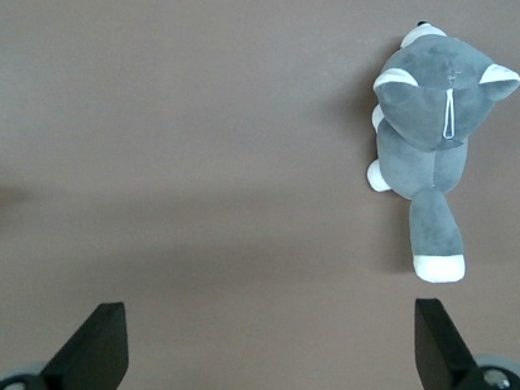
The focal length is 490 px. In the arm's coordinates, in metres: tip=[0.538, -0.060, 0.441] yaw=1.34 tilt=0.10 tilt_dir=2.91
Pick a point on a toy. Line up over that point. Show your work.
Toy: at (439, 86)
Where the gripper would land: (291, 171)
Error right in the picture ≈ 0.142 m
Error up in the picture ≈ 0.093 m
Picture right, in the arm's axes = (cos(yaw), sin(yaw)) = (cos(1.34), sin(1.34)) = (0.229, 0.973)
Picture up, in the arm's axes = (-sin(yaw), cos(yaw)) = (-0.973, 0.229)
Move = error right × picture right + error up × picture up = 0.142 × (0.229, 0.973) + 0.093 × (-0.973, 0.229) = (-0.058, 0.159) m
Target = tip + move = (0.538, -0.060) + (-0.058, 0.159) = (0.480, 0.099) m
Length of the move = √((-0.058)² + 0.159²) = 0.169 m
Lined up already (within 0.02 m)? 0.169 ≥ 0.02, so no
